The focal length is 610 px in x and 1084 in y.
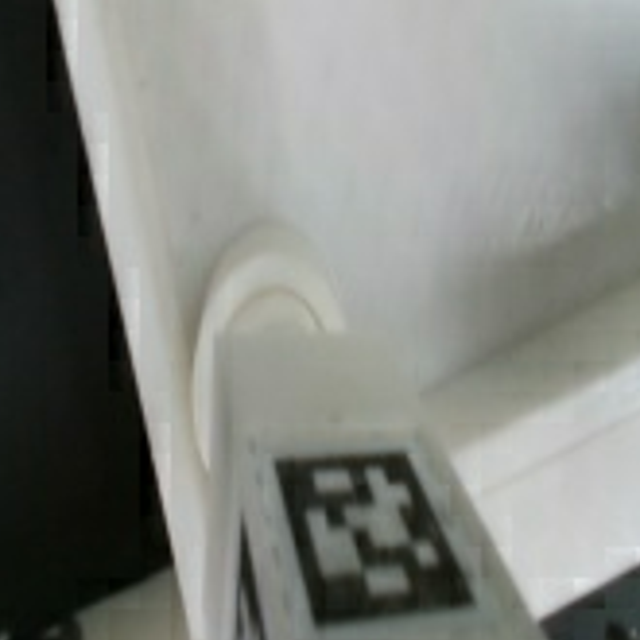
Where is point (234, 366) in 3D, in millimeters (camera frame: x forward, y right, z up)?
(94, -13, -4)

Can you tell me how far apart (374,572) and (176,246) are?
3.39 inches

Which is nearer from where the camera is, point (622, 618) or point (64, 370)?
point (64, 370)

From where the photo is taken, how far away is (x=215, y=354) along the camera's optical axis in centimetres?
9.8

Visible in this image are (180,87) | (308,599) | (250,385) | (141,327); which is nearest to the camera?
(308,599)

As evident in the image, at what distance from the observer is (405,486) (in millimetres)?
82

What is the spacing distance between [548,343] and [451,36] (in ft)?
0.155

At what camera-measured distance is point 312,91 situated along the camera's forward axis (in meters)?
0.142

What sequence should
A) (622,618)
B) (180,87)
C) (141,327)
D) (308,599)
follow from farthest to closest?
(622,618), (180,87), (141,327), (308,599)

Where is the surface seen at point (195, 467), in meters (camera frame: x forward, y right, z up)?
(0.123, -0.025, -0.017)

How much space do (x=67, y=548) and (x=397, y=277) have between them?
0.299 ft

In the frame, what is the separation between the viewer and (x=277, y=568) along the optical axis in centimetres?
6.9

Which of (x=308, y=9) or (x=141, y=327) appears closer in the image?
(x=141, y=327)

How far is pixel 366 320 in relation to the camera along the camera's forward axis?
0.150m

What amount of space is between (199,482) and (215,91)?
0.166ft

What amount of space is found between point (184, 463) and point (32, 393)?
0.162 feet

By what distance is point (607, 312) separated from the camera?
15.0 cm

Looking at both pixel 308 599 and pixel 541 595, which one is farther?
pixel 541 595

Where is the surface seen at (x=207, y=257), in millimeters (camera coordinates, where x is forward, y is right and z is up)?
(144, -27, 8)

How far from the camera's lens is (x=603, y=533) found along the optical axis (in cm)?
13.6

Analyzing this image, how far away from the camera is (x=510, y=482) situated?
132 millimetres

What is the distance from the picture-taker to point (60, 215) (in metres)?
0.142
